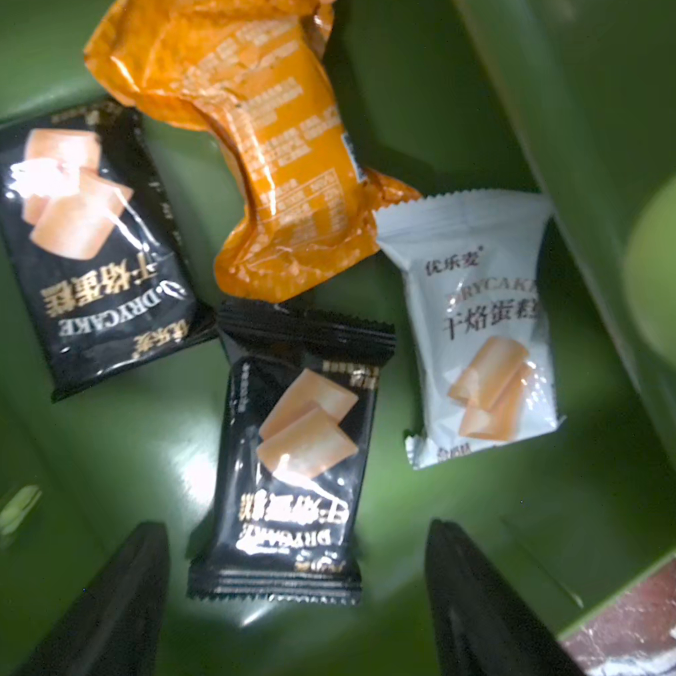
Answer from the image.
Suppose a light puff of air blows the white packet near (464, 240) slightly toward the camera's left. Do the white packet near (464, 240) and the orange packet near (207, 46) end up further apart or closer together?
A. further apart
B. closer together
Answer:
B.
Does nudging the white packet near (464, 240) toward the left edge of the picture mean closing in on the orange packet near (207, 46) sideways?
A. no
B. yes
Answer:
B.
